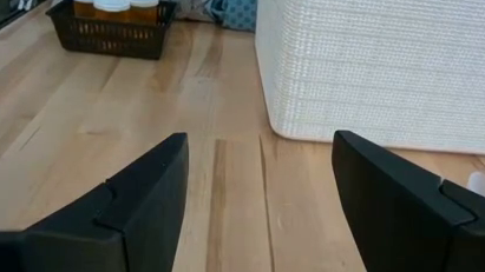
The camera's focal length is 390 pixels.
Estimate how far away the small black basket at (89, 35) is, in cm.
48.8
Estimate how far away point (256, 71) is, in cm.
52.7
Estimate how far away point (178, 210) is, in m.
0.093
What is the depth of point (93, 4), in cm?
48.9
